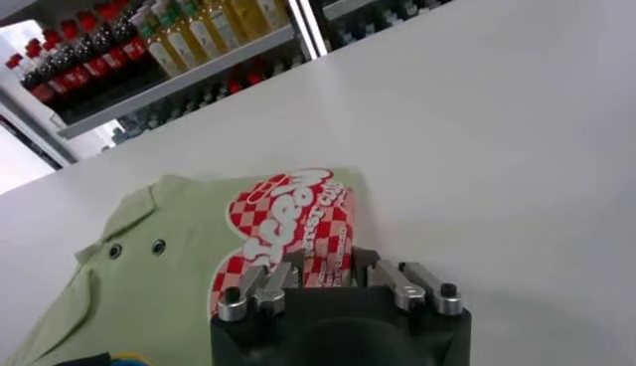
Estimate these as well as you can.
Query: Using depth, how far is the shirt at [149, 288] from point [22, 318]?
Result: 18.0 cm
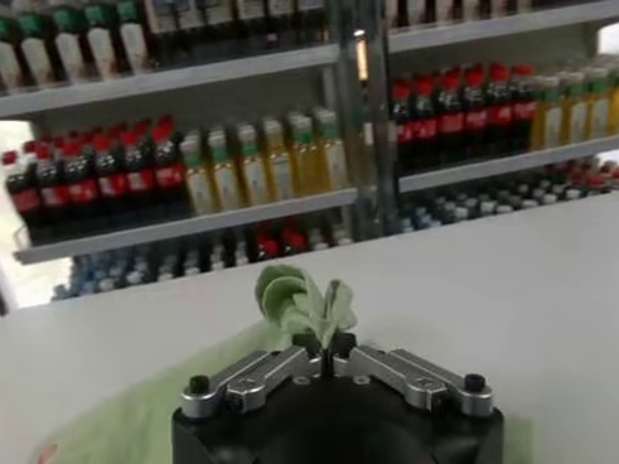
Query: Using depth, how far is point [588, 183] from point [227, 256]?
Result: 108.9 cm
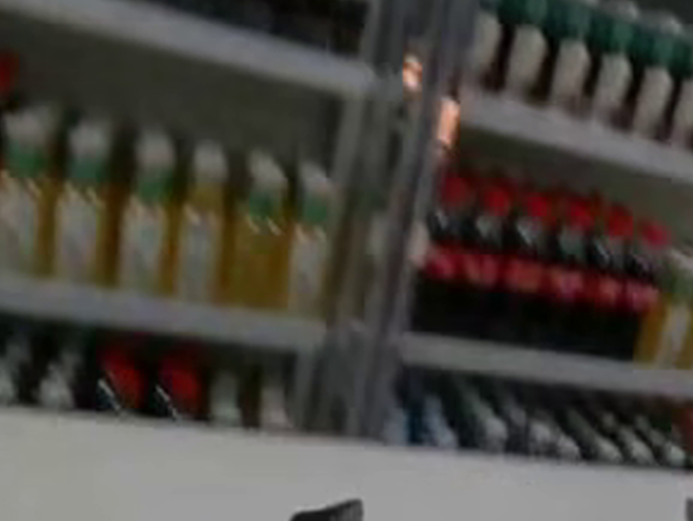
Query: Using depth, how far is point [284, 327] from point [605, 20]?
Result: 66.0 cm
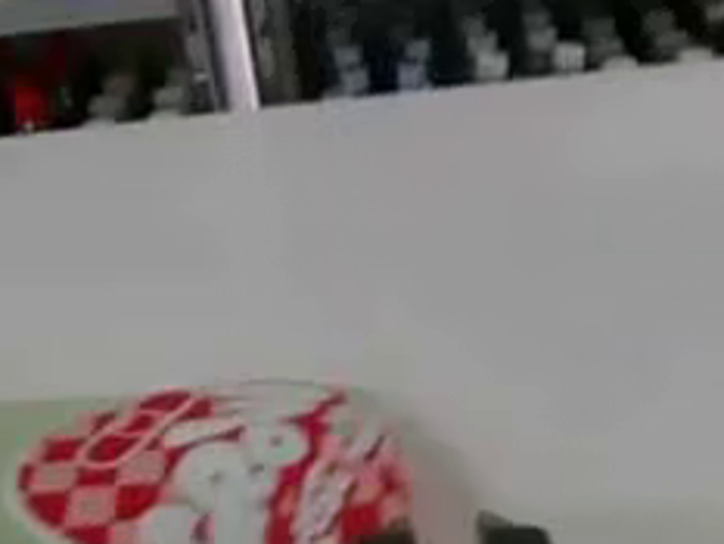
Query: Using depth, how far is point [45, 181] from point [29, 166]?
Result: 2.0 cm
